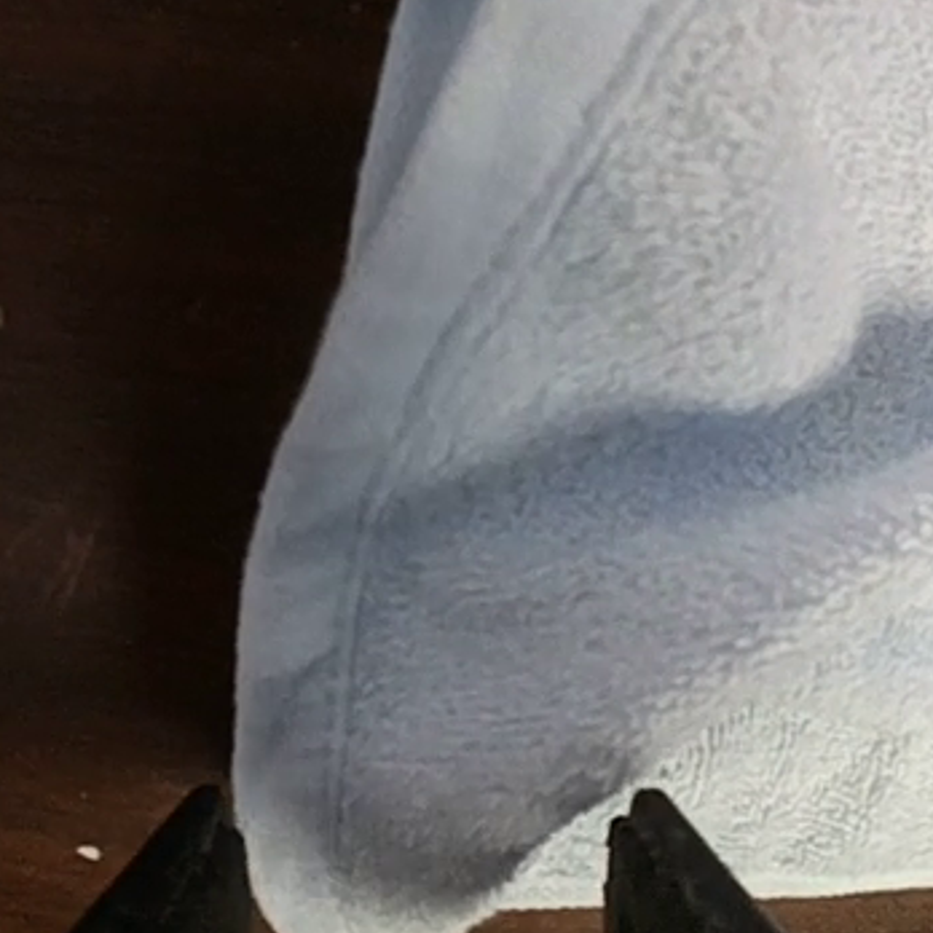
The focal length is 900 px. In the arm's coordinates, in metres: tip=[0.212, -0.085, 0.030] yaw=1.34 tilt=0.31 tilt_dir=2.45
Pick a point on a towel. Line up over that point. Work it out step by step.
Towel: pixel (765, 449)
Where the gripper would land: (416, 792)
Gap right in the picture ≈ 0.045 m
Gap up in the picture ≈ 0.040 m
Picture right, in the arm's axes = (cos(yaw), sin(yaw)) = (cos(1.34), sin(1.34)) = (0.229, 0.973)
Picture up, in the arm's axes = (-sin(yaw), cos(yaw)) = (-0.973, 0.229)
Move = gap right * picture right + gap up * picture up = 0.045 * (0.229, 0.973) + 0.040 * (-0.973, 0.229) = (-0.029, 0.053) m
Target = tip + move = (0.212, -0.085) + (-0.029, 0.053) = (0.183, -0.032) m
Length of the move = sqrt((-0.029)^2 + 0.053^2) = 0.060 m
Lined up to begin with (within 0.02 m)? 0.060 >= 0.02, so no
